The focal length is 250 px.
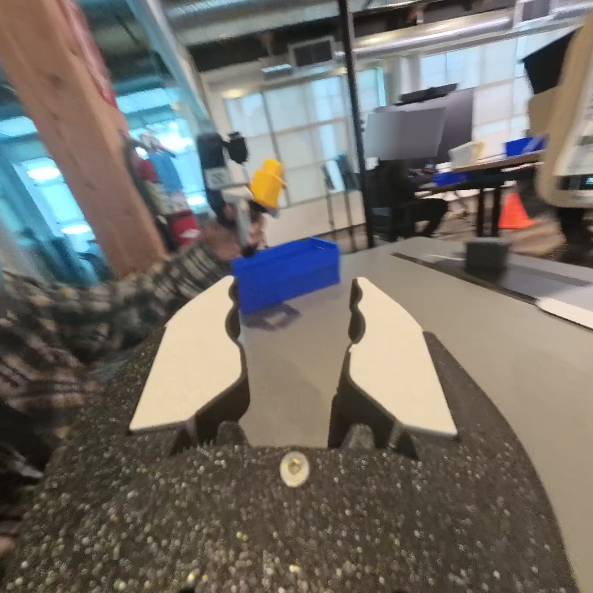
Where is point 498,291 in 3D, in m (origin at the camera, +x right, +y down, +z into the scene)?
(0.367, -0.009, 0.452)

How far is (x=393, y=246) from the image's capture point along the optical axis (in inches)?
34.01

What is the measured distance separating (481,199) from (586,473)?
2.761 m

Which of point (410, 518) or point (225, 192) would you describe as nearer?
point (410, 518)

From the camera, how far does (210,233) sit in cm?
43.1

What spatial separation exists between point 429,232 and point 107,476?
2970mm

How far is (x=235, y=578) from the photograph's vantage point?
3.7cm

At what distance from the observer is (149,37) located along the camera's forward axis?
2.064m

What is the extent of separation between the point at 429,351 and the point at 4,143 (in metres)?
5.285

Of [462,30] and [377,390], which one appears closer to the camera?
[377,390]

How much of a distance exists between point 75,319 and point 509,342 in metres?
0.641

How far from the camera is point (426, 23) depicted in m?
3.963

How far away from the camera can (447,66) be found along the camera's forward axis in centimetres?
469.1

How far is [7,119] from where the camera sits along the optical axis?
301.7 centimetres

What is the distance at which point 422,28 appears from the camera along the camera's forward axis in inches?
154.35

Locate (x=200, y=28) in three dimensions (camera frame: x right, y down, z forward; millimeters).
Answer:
(-985, -2757, 2563)

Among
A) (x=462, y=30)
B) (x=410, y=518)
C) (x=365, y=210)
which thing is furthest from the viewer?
(x=462, y=30)
